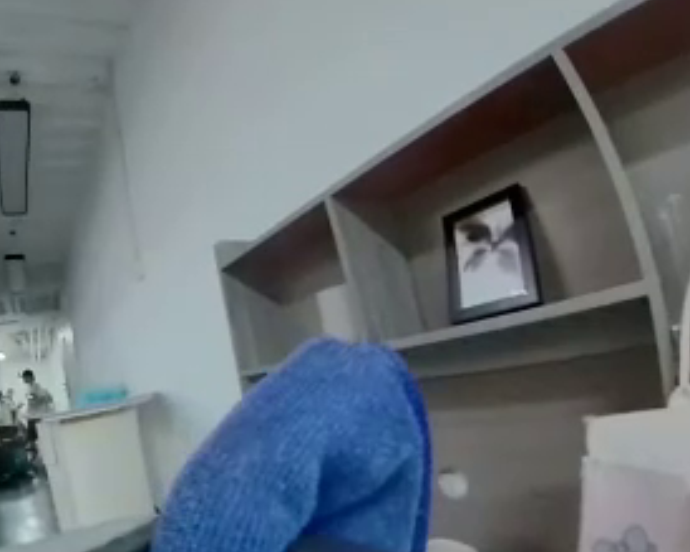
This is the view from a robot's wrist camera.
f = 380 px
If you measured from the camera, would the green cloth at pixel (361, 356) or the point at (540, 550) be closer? No green cloth in this image
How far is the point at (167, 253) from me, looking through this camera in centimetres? 134.4 centimetres
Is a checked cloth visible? No
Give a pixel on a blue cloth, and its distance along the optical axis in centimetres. (270, 492), 6.8 centimetres
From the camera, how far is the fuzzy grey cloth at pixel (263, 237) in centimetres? No fuzzy grey cloth visible
